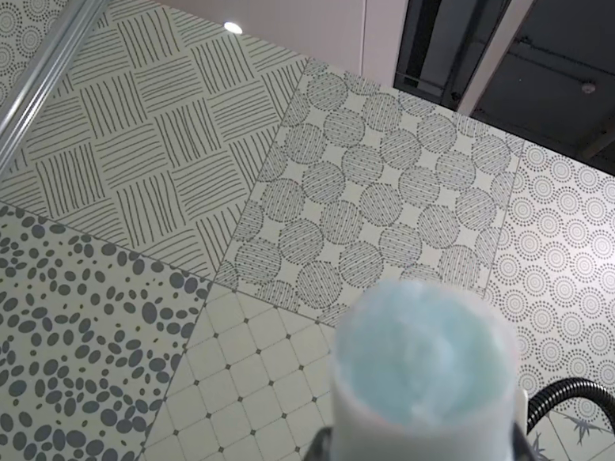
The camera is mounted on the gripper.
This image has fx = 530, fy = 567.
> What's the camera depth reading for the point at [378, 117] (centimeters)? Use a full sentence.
The depth of the point at [378, 117] is 80.0 centimetres.
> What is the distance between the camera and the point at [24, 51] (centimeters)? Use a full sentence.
The depth of the point at [24, 51] is 81.9 centimetres.
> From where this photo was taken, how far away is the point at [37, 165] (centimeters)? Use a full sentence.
The camera sees the point at [37, 165] at a depth of 83.3 centimetres.
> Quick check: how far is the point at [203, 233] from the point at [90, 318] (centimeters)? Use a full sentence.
Measured in 3D, the distance from the point at [203, 233] to the point at [90, 318] is 16.6 centimetres.
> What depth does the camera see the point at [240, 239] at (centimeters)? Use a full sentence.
The depth of the point at [240, 239] is 78.1 centimetres.
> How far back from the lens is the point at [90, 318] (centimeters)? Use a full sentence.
The distance between the lens and the point at [90, 318] is 78.1 centimetres.
